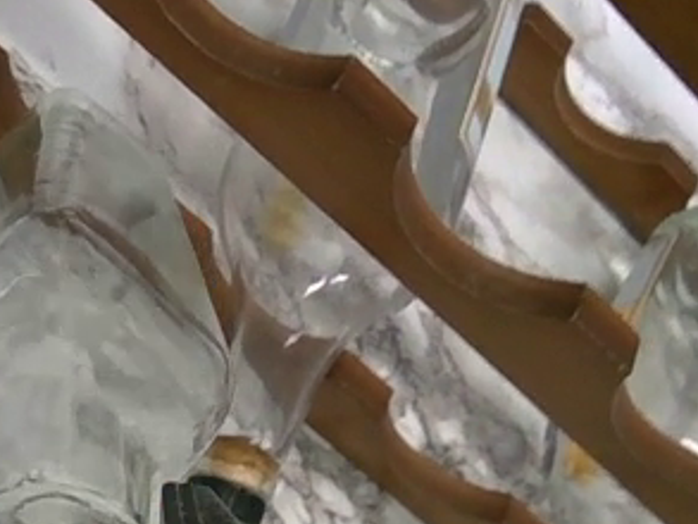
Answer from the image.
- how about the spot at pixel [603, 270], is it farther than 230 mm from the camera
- yes
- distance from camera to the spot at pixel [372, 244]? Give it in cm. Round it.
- I'd say 31 cm.
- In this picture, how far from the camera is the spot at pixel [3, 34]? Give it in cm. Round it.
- The spot at pixel [3, 34] sits about 39 cm away.
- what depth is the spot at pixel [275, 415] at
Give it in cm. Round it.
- Roughly 36 cm.
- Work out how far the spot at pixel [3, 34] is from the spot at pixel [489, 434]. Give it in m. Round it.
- Estimated: 0.28 m.
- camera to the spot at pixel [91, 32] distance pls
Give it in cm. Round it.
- 41 cm or so.
